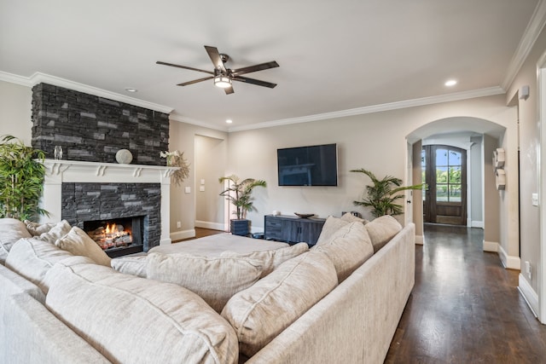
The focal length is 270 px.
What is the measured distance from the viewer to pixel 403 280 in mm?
2428

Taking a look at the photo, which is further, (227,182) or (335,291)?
(227,182)

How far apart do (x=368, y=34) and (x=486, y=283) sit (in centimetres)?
316

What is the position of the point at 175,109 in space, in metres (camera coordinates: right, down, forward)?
(-1.87, -1.39, 5.21)

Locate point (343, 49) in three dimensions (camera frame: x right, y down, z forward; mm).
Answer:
(750, -1409, 2906)

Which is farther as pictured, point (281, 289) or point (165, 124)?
point (165, 124)

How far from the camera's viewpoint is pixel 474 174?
287 inches

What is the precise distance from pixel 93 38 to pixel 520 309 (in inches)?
193

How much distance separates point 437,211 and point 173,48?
7.98 m

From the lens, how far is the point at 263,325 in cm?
79

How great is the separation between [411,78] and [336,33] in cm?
165

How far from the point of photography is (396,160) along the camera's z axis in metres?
4.82

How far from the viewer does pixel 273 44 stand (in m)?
2.81

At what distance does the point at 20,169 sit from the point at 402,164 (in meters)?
5.60

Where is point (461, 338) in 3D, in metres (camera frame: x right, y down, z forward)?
(1.48, 1.22, 2.14)

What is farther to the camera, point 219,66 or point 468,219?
point 468,219

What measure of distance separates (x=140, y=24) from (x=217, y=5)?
0.80 metres

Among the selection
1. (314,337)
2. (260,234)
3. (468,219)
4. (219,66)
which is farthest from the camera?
(468,219)

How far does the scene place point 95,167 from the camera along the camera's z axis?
4098 millimetres

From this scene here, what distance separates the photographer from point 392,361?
187cm

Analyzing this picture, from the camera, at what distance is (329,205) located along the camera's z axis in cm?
551

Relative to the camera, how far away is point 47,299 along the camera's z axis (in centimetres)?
94

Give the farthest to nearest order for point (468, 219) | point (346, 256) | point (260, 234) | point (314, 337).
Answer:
1. point (468, 219)
2. point (260, 234)
3. point (346, 256)
4. point (314, 337)
